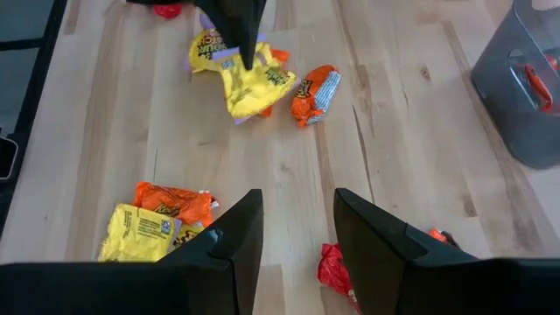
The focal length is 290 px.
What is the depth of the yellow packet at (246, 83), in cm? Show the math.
Actual size ≈ 6.3 cm
Edges: (224, 92), (282, 69)
Size in pixels = √((282 − 224)² + (92 − 69)²) = 62 px
Depth = focal length × actual size / size in pixels = 290 × 6.3 / 62 = 29.5 cm
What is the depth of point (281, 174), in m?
0.276
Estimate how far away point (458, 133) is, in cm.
27.6
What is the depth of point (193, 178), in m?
0.283
